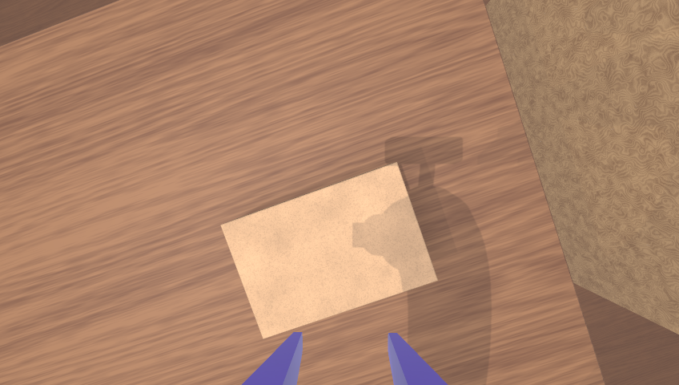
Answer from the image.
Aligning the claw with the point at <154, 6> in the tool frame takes 9 inches left and 10 inches up.
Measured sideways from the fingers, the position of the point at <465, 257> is 6 inches right.
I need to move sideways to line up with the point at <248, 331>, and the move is 5 inches left.
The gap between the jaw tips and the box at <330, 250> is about 8 inches.
